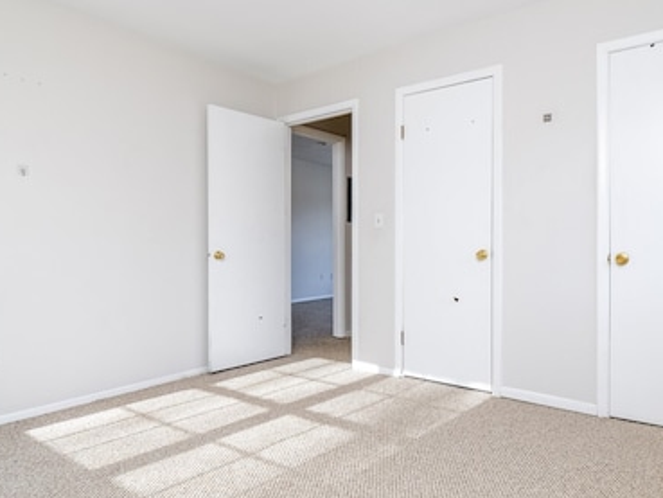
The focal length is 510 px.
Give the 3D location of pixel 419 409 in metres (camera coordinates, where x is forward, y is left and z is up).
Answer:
(3.06, -0.53, -0.96)

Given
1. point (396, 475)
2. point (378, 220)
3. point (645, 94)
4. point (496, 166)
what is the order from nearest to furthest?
point (396, 475)
point (645, 94)
point (496, 166)
point (378, 220)

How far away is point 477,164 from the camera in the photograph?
11.0 ft

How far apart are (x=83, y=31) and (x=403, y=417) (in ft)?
10.1

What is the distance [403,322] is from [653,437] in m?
1.69

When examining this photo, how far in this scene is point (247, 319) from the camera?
4207 millimetres

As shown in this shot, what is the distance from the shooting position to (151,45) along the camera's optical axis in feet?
12.1

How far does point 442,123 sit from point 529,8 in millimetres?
861

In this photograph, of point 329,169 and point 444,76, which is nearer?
point 444,76

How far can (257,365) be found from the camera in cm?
419

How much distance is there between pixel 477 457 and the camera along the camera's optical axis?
236 centimetres

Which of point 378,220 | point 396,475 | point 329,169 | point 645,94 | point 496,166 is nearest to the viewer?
point 396,475

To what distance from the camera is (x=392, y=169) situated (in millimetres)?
3796

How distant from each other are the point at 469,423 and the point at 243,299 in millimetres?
2093

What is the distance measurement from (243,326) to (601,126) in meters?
2.92

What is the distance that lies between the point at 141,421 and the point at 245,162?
2127 millimetres

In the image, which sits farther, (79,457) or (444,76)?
(444,76)

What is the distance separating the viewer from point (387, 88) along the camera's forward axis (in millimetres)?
3817

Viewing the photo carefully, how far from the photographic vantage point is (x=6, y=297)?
2.96 meters

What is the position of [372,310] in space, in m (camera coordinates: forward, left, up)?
(3.93, -0.32, -0.47)

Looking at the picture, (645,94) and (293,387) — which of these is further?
(293,387)

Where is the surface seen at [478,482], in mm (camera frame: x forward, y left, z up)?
(2108, -612, -966)

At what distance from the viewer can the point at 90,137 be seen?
3.33 m
